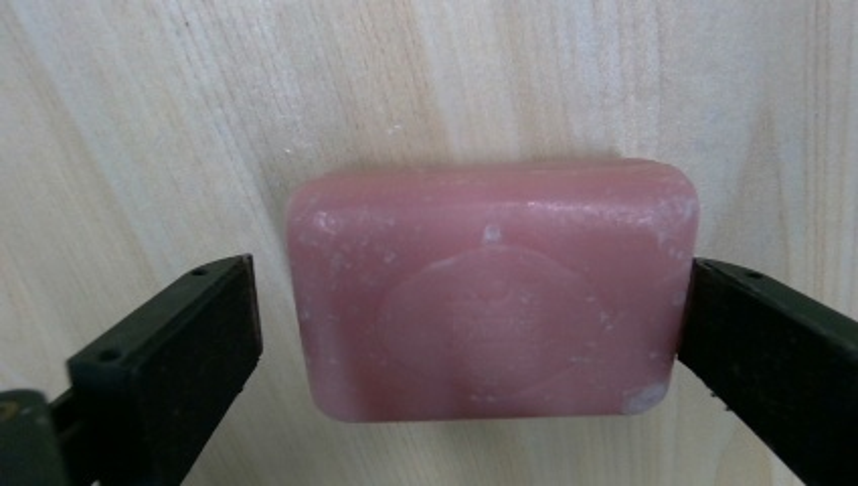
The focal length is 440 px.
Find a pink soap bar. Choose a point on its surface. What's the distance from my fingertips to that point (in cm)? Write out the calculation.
Where the fingertips would meet: at (463, 268), depth ≈ 11.2 cm
Pink soap bar: at (490, 278), depth ≈ 7.1 cm
Ahead = object depth - fingertip depth = 7.1 - 11.2 = -4.1 cm
Right of the fingertips ≈ 0.1 cm
Down from the fingertips ≈ -0.1 cm
Distance = sqrt(ahead^2 + right^2 + down^2) = sqrt((-4.1)^2 + 0.1^2 + (-0.1)^2) = 4.1 cm
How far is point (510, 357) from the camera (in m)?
0.075
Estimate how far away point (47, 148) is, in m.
0.103
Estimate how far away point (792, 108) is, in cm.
9.6
